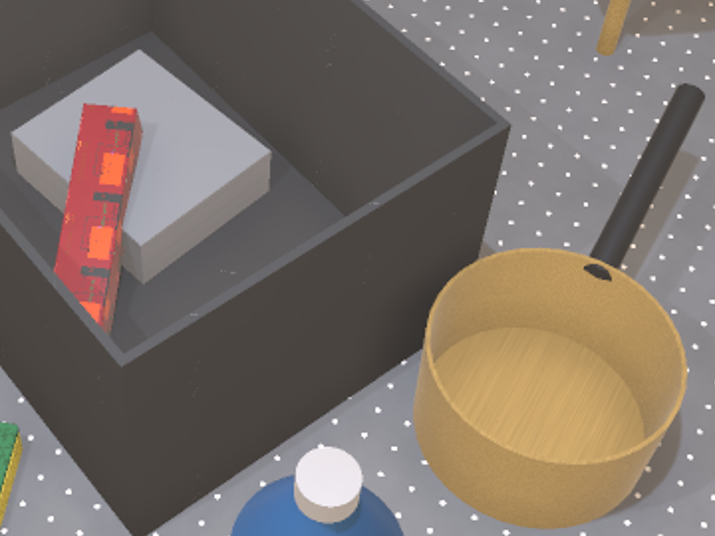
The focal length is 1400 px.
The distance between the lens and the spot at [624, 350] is 1032 millimetres.
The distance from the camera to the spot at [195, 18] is 1149 millimetres.
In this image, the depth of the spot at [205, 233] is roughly 1089 millimetres.
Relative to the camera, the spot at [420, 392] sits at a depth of 978 millimetres.
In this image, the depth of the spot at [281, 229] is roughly 1107 millimetres.
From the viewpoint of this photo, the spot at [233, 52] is 1127 millimetres away.
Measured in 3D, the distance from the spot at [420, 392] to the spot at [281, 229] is 201 millimetres.
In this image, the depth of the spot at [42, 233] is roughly 1085 millimetres.
